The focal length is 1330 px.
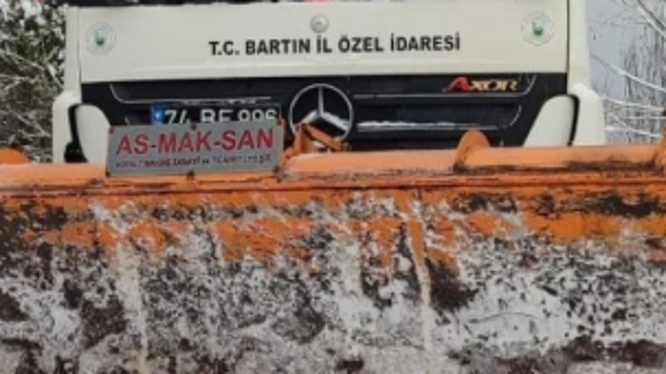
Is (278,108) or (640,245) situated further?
(278,108)

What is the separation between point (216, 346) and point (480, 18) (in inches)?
63.0

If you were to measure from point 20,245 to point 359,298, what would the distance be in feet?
3.75

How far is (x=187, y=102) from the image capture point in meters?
4.97

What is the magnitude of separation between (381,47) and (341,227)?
106 centimetres

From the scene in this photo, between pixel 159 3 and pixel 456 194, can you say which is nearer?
pixel 456 194

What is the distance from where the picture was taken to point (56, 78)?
51.5 feet

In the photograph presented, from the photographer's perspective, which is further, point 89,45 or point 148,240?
point 89,45

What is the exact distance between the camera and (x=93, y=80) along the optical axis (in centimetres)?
508

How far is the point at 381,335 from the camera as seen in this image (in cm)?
418

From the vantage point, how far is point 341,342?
421cm

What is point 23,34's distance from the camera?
1637 centimetres

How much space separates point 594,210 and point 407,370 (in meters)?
0.78

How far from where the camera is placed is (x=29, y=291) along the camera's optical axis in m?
4.44

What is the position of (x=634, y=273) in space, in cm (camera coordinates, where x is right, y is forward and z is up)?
(88, 393, -25)

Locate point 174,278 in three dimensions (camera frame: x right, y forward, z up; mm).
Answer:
(-512, 4303, -293)

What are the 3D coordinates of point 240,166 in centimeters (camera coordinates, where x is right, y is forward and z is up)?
(-28, 402, 6)

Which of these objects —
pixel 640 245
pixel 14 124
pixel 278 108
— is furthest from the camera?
pixel 14 124

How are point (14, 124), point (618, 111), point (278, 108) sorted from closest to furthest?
1. point (278, 108)
2. point (618, 111)
3. point (14, 124)

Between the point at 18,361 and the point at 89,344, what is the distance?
27 centimetres

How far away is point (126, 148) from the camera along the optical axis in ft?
13.5

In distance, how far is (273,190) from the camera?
4015 mm

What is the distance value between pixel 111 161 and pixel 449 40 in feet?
4.81
